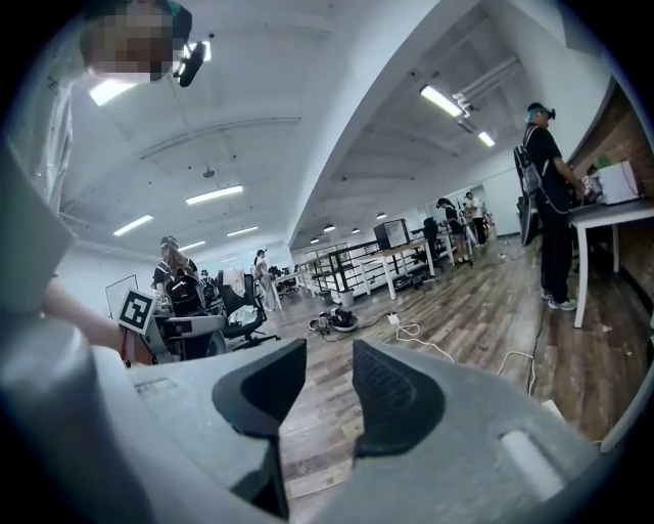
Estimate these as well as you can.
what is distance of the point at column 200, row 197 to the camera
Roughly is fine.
247 centimetres.
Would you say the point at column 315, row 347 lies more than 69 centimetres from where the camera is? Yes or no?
Yes.
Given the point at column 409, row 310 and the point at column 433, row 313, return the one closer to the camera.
The point at column 433, row 313.
